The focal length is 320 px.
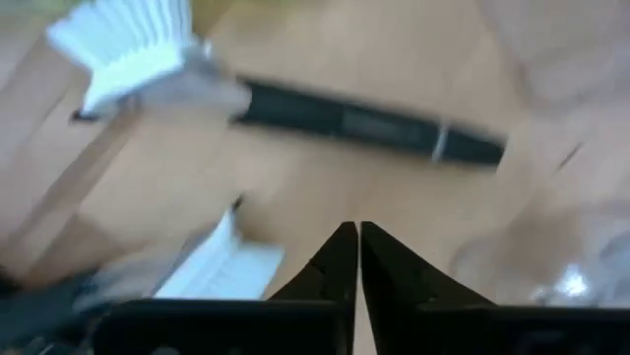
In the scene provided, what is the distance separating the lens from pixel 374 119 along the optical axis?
0.197m

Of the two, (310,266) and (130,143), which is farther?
(130,143)

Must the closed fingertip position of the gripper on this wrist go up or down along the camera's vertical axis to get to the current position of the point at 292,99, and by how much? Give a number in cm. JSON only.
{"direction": "up", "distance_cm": 6.8}

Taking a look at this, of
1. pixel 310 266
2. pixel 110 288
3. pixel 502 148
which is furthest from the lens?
pixel 502 148

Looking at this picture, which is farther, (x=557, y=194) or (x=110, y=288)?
(x=557, y=194)

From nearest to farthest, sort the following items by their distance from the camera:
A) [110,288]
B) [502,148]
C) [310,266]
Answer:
[310,266]
[110,288]
[502,148]

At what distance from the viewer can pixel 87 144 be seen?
19.8 centimetres

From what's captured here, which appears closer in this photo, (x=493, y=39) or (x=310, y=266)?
(x=310, y=266)

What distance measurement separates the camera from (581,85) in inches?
8.75

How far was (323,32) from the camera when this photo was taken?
0.681ft

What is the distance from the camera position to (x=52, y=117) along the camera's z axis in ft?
0.642

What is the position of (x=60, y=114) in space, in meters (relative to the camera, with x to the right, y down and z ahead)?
(-0.160, -0.041, 0.196)

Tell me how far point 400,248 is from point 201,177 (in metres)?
0.154

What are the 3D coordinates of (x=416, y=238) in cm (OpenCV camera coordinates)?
(6.7, 3.9, 21.5)

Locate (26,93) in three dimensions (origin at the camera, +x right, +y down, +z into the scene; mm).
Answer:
(-179, -54, 194)

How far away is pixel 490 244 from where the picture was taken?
0.220 m

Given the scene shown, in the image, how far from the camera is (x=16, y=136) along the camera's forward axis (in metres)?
0.194

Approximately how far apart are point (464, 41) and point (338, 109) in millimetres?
103

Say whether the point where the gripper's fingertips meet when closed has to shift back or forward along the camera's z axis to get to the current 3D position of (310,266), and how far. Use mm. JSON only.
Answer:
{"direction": "back", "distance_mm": 37}

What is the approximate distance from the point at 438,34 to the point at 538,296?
0.197 m

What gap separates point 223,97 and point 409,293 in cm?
17.4

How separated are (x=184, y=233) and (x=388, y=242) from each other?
6.19 inches

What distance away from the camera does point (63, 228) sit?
0.198 m

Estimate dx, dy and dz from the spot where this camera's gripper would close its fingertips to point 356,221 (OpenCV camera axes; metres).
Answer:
(0.016, 0.008, 0.101)

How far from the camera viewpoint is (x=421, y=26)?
0.698ft

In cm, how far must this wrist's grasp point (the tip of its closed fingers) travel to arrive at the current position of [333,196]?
10.0

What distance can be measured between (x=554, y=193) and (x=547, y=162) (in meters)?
0.023
